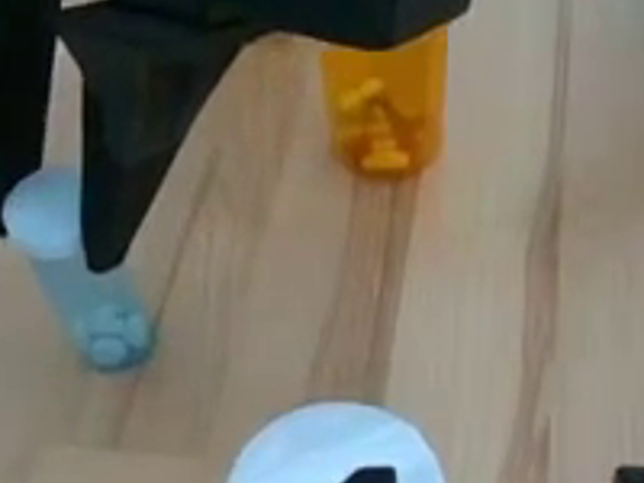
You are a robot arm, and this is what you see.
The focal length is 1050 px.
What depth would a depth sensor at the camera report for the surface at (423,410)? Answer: ~292 millimeters.
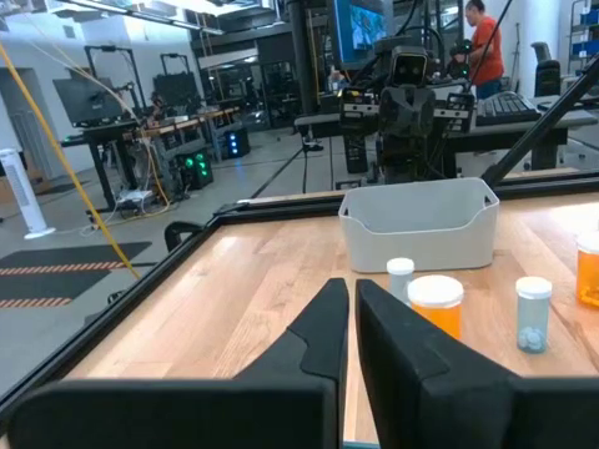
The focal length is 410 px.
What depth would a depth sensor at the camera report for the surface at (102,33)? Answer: ~5279 millimeters.
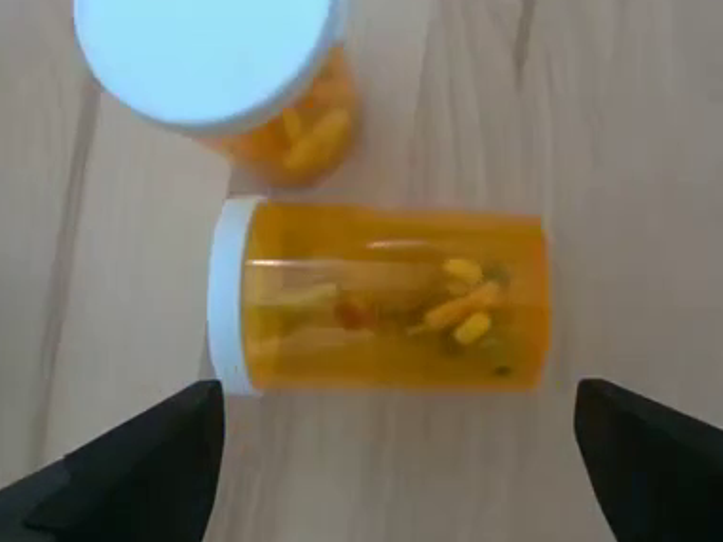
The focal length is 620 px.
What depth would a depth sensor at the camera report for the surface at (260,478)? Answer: ~160 millimeters.
